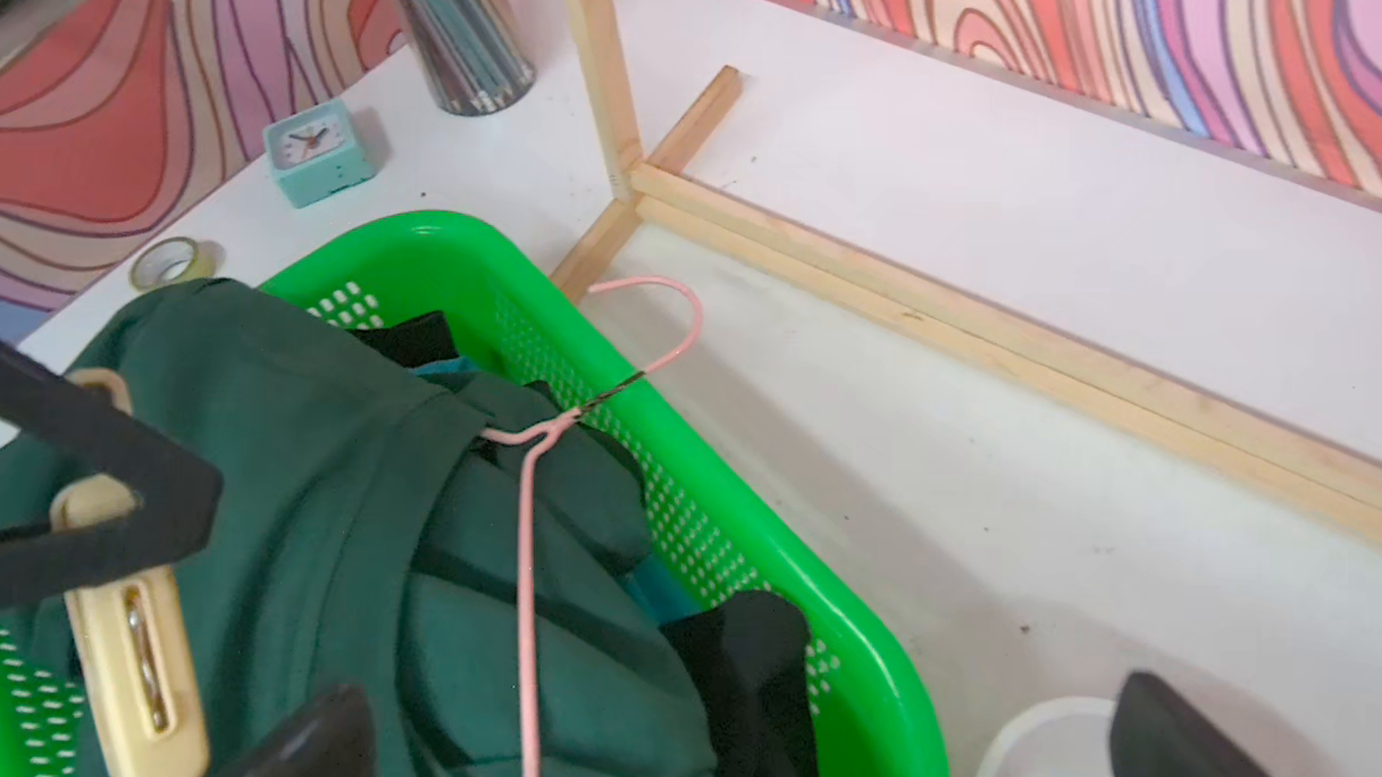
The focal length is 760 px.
Is the small mint clock thinner than 0.03m across? Return a boolean.
Answer: False
Toward the small mint clock: does the yellow clothespin go closer to the camera or farther from the camera?
Answer: Farther.
which direction does the yellow clothespin have to move sideways to be centered in the pic?
Answer: Right.
